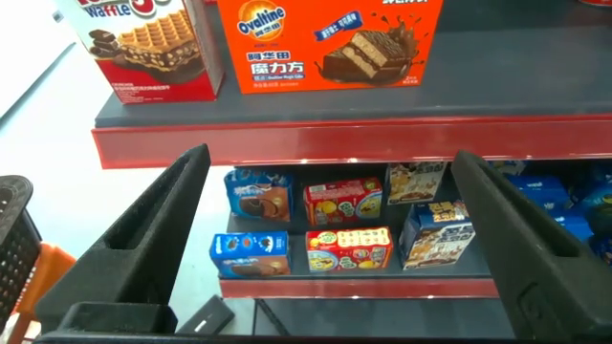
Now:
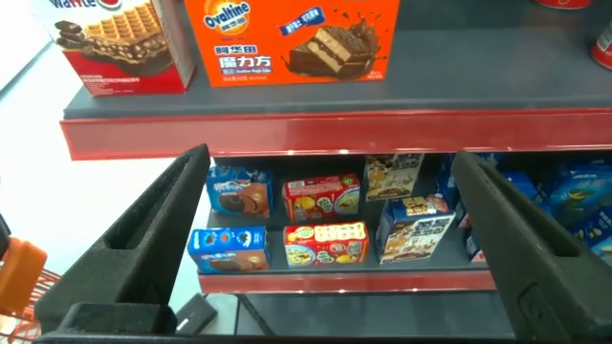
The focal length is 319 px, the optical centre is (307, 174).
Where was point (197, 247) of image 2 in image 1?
[219, 252]
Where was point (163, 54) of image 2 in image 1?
[195, 62]
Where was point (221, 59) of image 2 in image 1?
[253, 66]
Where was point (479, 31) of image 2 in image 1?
[515, 31]
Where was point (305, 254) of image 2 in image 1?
[327, 260]
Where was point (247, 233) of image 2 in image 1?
[269, 238]
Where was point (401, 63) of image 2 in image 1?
[436, 67]
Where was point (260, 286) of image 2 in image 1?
[279, 290]
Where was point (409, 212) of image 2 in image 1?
[436, 218]
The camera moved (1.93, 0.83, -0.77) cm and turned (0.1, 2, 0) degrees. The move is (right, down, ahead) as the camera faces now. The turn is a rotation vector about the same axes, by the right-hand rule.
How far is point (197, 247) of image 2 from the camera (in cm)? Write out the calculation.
In image 1: (219, 252)
Lens distortion: small
With the camera's turn undone = (219, 252) rotated by (-0.1, -2, 0) degrees = (207, 253)
Parallax in x = 207 − 197 = 10 px
Pixels from centre = 207 − 307 = -100 px
Depth = (focal length × move right − pixels from centre × move ahead) ÷ parallax = (319 × 1.93 − (-100) × (-0.77)) ÷ 10 = (615.67 − 77) ÷ 10 = 538.67 ÷ 10 = 53.9 cm
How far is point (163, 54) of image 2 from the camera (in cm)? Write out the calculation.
In image 1: (195, 62)
Lens distortion: small
With the camera's turn undone = (195, 62) rotated by (-0.1, -2, 0) degrees = (182, 61)
Parallax in x = 182 − 163 = 19 px
Pixels from centre = 182 − 307 = -125 px
Depth = (focal length × move right − pixels from centre × move ahead) ÷ parallax = (319 × 1.93 − (-125) × (-0.77)) ÷ 19 = (615.67 − 96.25) ÷ 19 = 519.42 ÷ 19 = 27.3 cm
